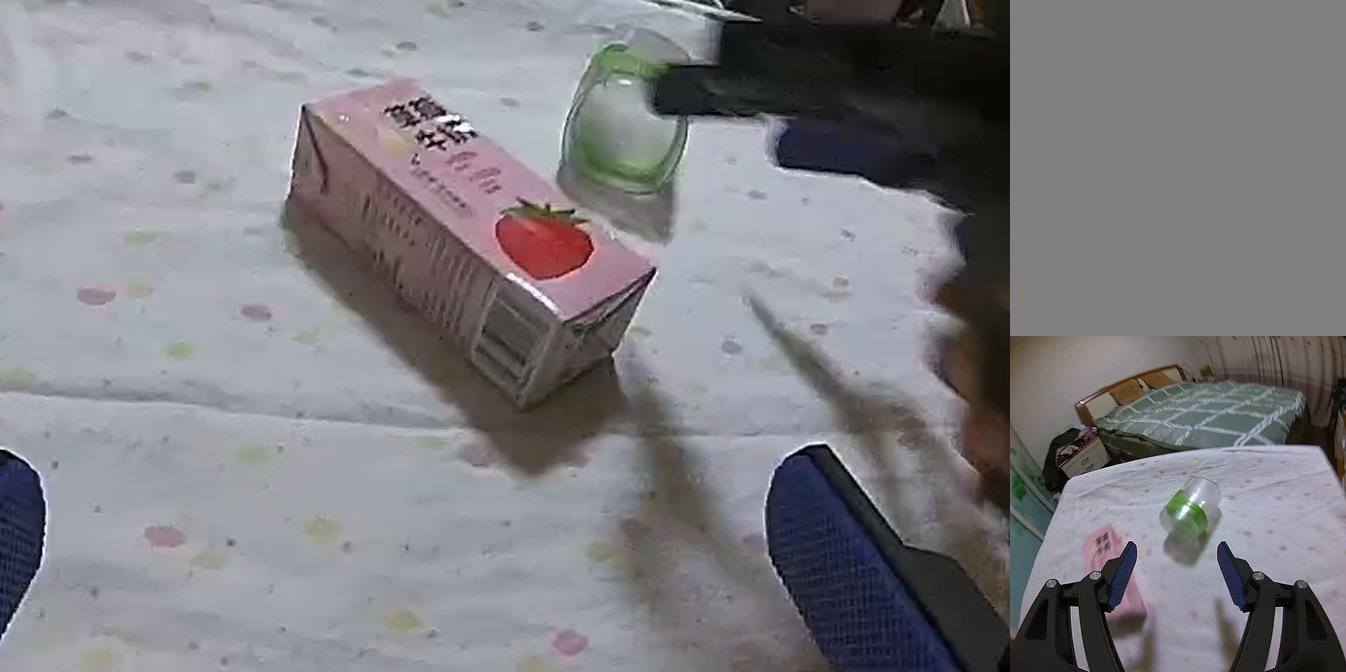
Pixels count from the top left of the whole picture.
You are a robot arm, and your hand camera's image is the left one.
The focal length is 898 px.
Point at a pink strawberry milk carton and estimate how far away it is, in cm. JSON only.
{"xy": [470, 249], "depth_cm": 26.0}
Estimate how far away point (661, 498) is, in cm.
24.7
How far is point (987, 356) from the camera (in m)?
0.185
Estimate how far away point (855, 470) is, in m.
0.268
